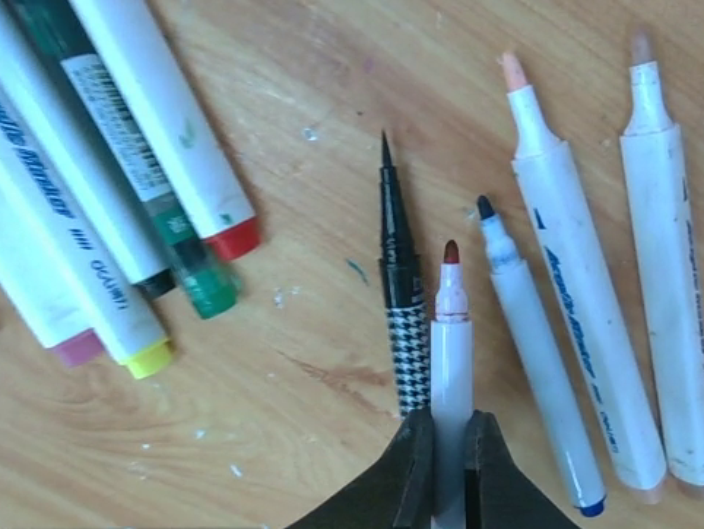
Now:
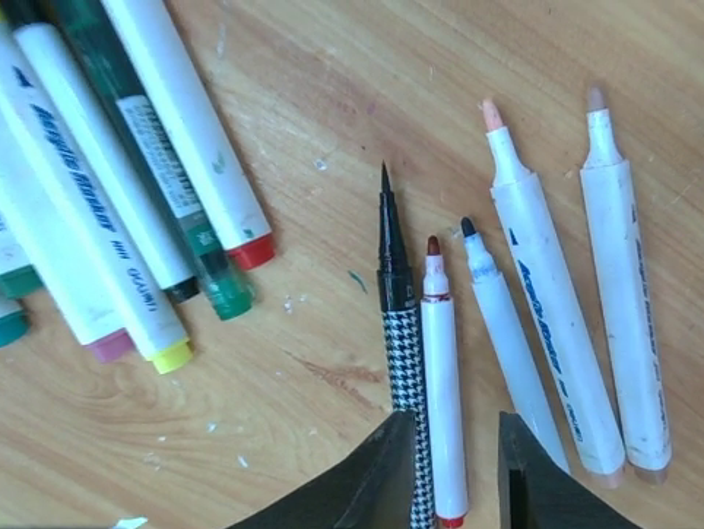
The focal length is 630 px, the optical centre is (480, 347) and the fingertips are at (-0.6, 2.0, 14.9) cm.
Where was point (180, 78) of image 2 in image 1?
[136, 31]
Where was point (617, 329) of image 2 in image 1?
[660, 325]
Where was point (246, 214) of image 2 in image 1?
[222, 196]
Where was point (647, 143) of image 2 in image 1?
[702, 103]
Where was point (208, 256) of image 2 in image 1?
[182, 245]
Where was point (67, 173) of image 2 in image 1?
[11, 149]
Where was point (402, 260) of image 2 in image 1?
[407, 248]
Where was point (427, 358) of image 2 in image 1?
[433, 366]
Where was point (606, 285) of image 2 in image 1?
[649, 275]
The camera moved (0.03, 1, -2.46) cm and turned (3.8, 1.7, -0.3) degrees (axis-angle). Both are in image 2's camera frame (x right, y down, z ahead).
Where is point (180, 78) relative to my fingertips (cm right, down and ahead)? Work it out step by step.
Same point in image 1: (136, 31)
Lens distortion: small
With the camera's turn undone = (136, 31) rotated by (-3.8, -1.7, 0.3) degrees = (124, 75)
Disparity in x = 124 - 180 = -56 px
Pixels from centre = 124 - 480 = -356 px
Depth = (focal length * move right - pixels from centre * move ahead) / disparity = (630 * 0.03 - (-356) * (-2.46)) / (-56) = (18.9 - 875.76) / (-56) = -856.86 / (-56) = 15.3 cm
Right of the camera = (x - centre x) * depth / focal length = (180 - 480) * 15.3 / 630 = -7.3 cm
Down from the camera = (y - centre y) * depth / focal length = (78 - 347) * 15.3 / 630 = -6.5 cm
From the fingertips = (right, down, depth) - fingertips = (-7.3, -6.5, 15.3) - (-0.6, 2.0, 14.9) = (-6.7, -8.5, 0.4) cm
Between the fingers? no
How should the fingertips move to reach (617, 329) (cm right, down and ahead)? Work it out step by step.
Same point in image 1: (660, 325)
Lens distortion: small
With the camera's turn undone = (660, 325) rotated by (-3.8, -1.7, 0.3) degrees = (640, 368)
Disparity in y = 368 - 329 = 39 px
Pixels from centre = 368 - 347 = 21 px
Depth = (focal length * move down - pixels from centre * move ahead) / disparity = (630 * 1 - 21 * (-2.46)) / 39 = (630 - (-51.66)) / 39 = 681.66 / 39 = 17.5 cm
Right of the camera = (x - centre x) * depth / focal length = (617 - 480) * 17.5 / 630 = 3.8 cm
Down from the camera = (y - centre y) * depth / focal length = (329 - 347) * 17.5 / 630 = -0.5 cm
From the fingertips = (right, down, depth) - fingertips = (3.8, -0.5, 17.5) - (-0.6, 2.0, 14.9) = (4.4, -2.5, 2.6) cm
Between the fingers? no
